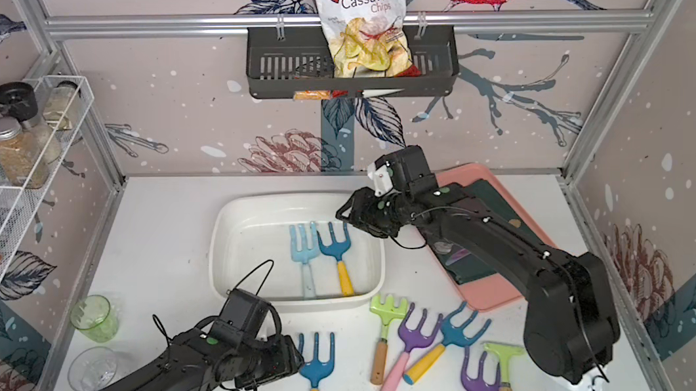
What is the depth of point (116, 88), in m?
1.095
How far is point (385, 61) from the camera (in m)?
0.888
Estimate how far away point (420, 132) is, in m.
1.205
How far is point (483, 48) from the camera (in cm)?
104.6
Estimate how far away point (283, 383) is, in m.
0.885
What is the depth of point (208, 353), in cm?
62.0
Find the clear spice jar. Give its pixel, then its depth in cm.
(60, 105), 86.6 cm
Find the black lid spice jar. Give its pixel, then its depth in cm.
(17, 100), 74.5 cm
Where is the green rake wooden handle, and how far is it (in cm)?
(387, 311), 97.7 cm
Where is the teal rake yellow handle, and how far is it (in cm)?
(451, 336), 94.2 cm
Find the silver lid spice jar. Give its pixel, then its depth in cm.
(17, 153), 72.8 cm
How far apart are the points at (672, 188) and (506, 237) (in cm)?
54.4
